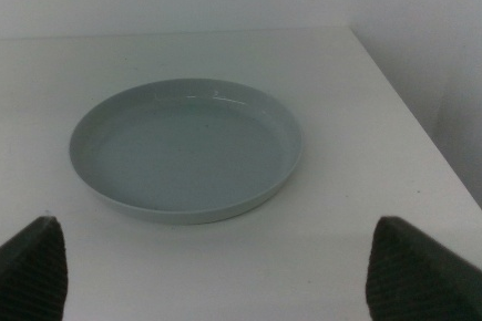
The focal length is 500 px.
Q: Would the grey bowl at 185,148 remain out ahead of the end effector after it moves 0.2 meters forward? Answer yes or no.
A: yes
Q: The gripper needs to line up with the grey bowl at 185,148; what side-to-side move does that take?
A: Should be 0.012 meters to the left.
